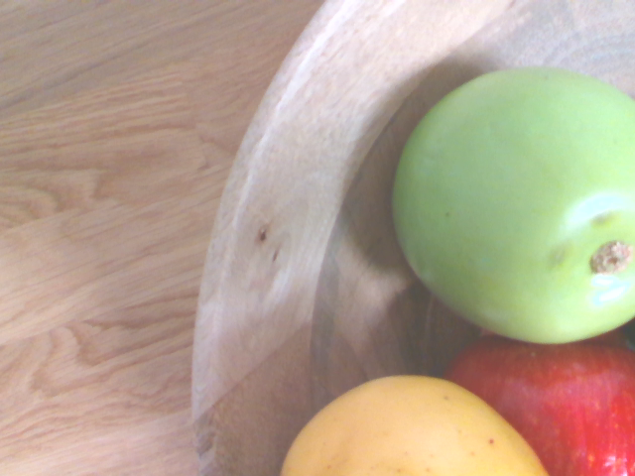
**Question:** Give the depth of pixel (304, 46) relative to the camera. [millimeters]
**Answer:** 156 millimeters

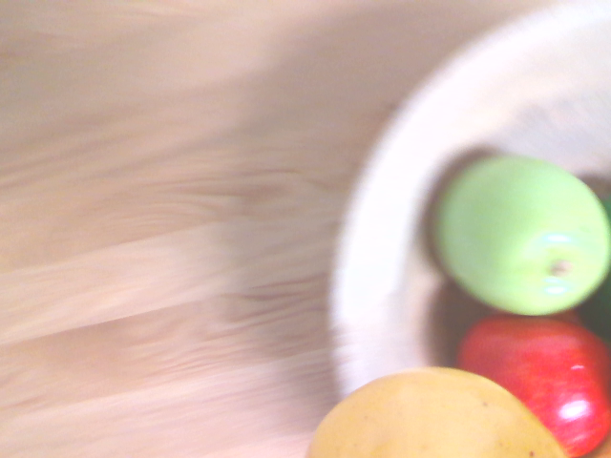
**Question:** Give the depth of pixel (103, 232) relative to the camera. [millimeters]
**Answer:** 414 millimeters

